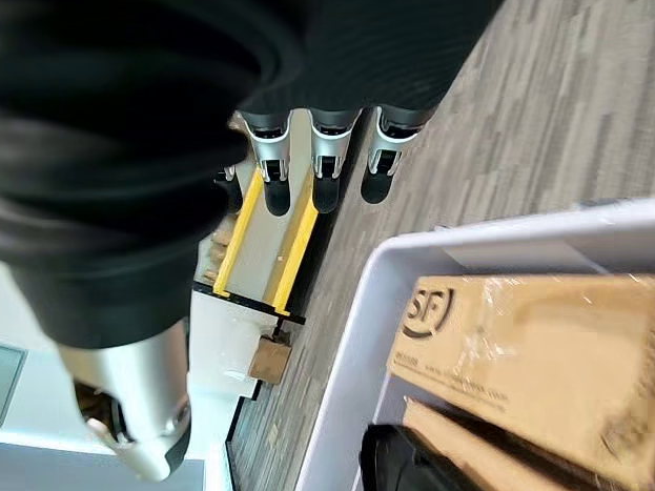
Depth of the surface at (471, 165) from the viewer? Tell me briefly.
The surface at (471, 165) sits 97.1 cm from the camera.

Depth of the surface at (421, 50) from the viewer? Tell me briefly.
The surface at (421, 50) sits 7.4 cm from the camera.

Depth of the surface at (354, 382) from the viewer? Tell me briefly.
The surface at (354, 382) sits 38.0 cm from the camera.

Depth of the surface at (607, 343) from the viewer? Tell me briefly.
The surface at (607, 343) sits 20.5 cm from the camera.

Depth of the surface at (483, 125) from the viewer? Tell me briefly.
The surface at (483, 125) sits 98.5 cm from the camera.

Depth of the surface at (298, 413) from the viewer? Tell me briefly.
The surface at (298, 413) sits 135.3 cm from the camera.

